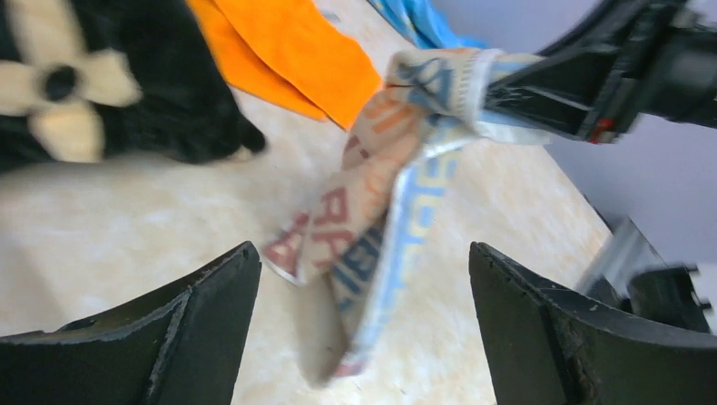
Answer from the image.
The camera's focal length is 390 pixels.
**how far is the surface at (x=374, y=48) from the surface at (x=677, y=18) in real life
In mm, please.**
478

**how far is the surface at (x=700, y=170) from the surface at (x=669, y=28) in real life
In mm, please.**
601

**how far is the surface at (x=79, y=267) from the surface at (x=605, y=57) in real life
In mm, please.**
416

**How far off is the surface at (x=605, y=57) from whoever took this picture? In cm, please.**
24.2

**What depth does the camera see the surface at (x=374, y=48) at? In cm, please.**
64.2

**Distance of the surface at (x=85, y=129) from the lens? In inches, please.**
11.6

